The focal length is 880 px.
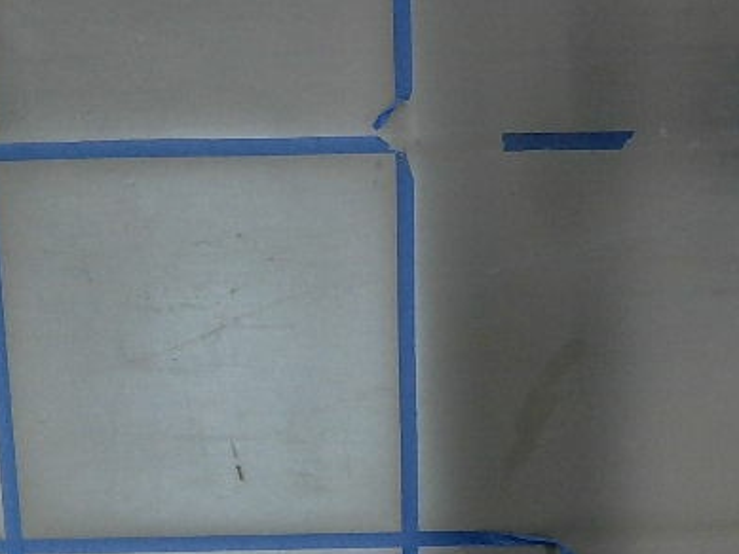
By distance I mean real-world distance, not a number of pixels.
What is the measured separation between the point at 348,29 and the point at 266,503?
0.932 feet

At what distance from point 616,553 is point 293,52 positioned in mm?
355

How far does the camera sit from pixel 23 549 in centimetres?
55.0

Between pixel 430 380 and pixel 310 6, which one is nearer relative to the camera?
pixel 310 6

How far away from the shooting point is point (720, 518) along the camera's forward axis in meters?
0.527

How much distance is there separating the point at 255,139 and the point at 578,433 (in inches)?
10.09

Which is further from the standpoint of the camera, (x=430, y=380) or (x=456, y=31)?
(x=430, y=380)

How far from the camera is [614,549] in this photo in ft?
1.749

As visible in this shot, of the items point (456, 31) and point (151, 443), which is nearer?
point (456, 31)

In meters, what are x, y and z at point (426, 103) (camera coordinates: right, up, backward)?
(0.032, 0.098, -0.492)

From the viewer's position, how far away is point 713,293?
50.3cm

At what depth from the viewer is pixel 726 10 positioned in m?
0.475

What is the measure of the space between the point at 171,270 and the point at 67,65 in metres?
0.128

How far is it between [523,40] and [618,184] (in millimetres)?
98

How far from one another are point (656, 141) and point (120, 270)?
31.6 centimetres

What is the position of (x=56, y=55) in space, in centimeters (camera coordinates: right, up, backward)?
(-17.4, 12.4, -49.7)

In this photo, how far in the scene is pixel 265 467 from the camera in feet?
1.752

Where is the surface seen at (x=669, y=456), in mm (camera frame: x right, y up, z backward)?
(180, -108, -521)

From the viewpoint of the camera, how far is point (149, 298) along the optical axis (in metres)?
0.519

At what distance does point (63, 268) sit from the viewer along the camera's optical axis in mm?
518

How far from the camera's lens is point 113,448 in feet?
1.758
